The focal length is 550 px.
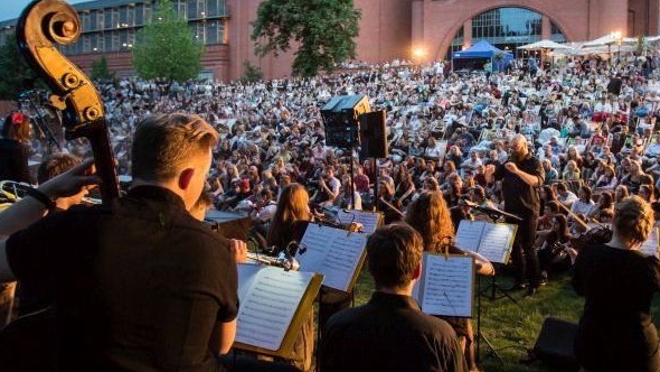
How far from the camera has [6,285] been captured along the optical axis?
13.1 feet

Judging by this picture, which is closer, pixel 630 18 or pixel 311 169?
pixel 311 169

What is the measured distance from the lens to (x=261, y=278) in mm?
3174

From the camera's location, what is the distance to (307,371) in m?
4.61

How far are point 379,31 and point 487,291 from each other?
1601 inches

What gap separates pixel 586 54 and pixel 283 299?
106ft

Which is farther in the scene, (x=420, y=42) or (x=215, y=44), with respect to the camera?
(x=215, y=44)

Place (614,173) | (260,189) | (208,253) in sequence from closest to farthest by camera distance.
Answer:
(208,253)
(614,173)
(260,189)

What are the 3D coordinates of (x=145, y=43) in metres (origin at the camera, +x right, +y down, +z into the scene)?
(-17.70, -14.05, 55.24)

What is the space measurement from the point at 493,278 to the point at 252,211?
26.0 ft

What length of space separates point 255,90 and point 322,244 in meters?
28.6

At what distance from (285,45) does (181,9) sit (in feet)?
78.8

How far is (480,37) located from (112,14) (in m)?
45.2

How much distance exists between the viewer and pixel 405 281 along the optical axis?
8.14 feet

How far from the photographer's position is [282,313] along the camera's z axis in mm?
3011

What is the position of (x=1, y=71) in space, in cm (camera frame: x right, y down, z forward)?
(-3061, -1101, 5542)

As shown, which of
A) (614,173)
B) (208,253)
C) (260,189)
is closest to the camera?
(208,253)

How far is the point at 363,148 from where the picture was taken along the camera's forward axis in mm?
7154

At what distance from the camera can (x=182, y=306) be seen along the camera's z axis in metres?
1.81

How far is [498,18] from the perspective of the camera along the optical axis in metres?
38.9

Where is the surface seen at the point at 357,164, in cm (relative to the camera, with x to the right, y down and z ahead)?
(83, -65, 1583)

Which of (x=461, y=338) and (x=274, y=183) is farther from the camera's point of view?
(x=274, y=183)

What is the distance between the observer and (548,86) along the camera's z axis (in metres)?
19.9
